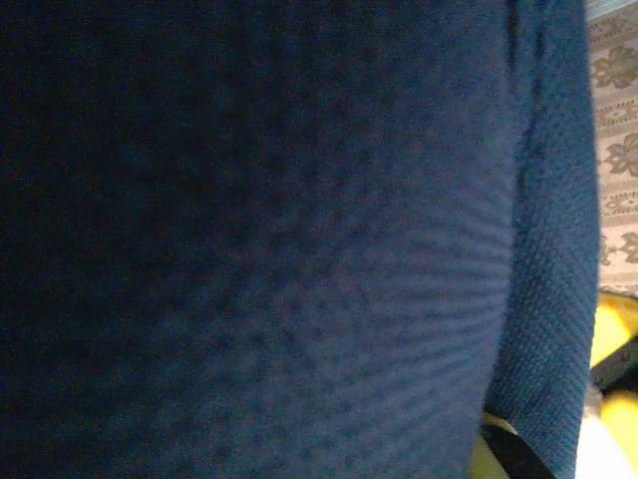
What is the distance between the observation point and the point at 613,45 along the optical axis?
607mm

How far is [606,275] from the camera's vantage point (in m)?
0.602

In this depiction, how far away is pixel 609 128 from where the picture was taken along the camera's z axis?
0.606 metres

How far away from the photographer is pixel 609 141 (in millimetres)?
606

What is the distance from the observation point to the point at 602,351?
0.248 m

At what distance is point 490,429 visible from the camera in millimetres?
64
